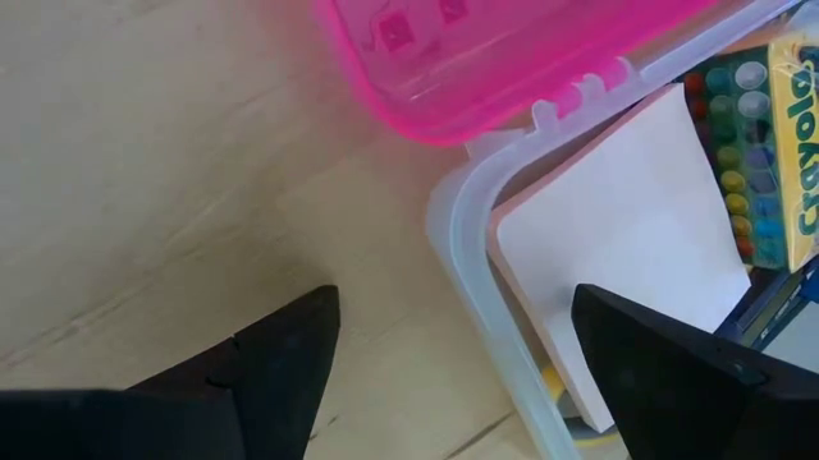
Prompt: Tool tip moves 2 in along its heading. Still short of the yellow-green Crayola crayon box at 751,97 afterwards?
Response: no

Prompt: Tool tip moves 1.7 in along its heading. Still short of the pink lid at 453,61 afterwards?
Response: no

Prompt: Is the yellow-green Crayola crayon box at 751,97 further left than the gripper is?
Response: no

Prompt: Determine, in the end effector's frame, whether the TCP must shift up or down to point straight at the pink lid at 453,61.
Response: up

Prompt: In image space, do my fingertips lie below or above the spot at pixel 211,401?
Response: above

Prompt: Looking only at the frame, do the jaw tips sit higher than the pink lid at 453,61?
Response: no

